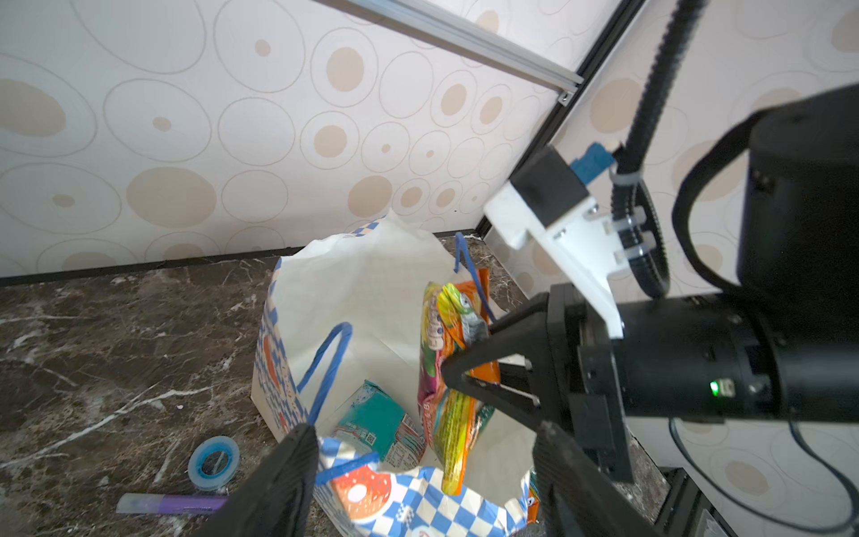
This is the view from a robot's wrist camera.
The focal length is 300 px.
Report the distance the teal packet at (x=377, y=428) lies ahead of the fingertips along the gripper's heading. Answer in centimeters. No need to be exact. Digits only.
23
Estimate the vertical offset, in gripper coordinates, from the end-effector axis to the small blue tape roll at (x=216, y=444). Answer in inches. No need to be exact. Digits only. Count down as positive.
10
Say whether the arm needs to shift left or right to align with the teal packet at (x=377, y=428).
left
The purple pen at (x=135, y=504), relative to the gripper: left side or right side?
left
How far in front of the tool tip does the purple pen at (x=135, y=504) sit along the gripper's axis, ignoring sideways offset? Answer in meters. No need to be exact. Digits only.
0.11
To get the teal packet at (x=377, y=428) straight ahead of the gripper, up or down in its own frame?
down
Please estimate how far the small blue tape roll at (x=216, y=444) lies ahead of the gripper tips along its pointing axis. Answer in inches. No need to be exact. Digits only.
7
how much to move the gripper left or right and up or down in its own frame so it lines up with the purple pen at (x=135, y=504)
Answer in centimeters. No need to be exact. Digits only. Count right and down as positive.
[-30, 25]
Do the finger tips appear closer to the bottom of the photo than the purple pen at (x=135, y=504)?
no
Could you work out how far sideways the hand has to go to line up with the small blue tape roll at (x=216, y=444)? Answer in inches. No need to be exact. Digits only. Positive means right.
-10
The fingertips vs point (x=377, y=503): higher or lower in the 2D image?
higher
